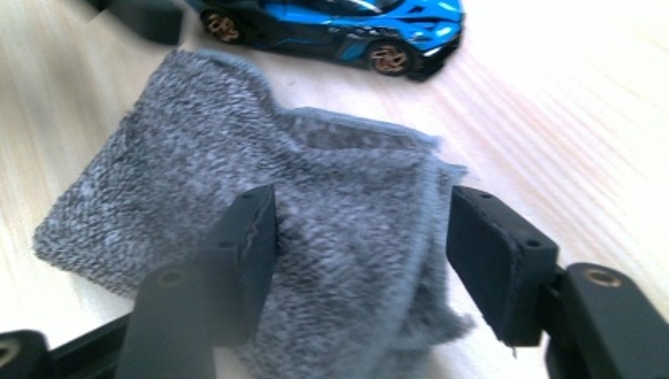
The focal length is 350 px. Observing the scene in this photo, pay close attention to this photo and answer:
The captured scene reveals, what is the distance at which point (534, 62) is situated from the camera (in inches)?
7.15

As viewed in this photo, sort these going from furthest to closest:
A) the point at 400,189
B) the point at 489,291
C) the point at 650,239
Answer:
the point at 650,239
the point at 400,189
the point at 489,291

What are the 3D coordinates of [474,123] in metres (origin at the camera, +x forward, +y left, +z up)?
(0.168, -0.067, 0.032)

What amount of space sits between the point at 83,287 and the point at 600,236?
214 millimetres

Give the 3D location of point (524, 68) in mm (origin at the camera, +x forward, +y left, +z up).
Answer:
(180, -98, 62)

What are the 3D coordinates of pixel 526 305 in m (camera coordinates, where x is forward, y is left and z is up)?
(0.068, -0.037, -0.023)

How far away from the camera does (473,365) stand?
4.95 inches

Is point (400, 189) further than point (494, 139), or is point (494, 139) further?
point (494, 139)

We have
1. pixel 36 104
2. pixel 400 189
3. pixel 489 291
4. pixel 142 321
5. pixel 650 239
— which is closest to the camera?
pixel 142 321

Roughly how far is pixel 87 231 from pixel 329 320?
0.309 ft

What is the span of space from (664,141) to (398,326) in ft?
0.54

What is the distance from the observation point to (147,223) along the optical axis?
0.12 m

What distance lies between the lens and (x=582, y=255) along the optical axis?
140mm

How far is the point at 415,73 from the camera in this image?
6.87 inches

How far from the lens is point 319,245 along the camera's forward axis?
99 millimetres

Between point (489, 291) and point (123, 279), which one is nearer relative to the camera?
point (489, 291)

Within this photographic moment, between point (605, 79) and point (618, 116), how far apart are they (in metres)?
0.02

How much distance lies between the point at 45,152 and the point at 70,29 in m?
0.09

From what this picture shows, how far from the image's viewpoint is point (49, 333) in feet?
0.45

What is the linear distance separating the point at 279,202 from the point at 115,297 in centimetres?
8.6

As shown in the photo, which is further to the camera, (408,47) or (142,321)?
(408,47)

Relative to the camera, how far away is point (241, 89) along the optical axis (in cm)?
13.2

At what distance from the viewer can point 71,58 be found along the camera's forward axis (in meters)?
0.20
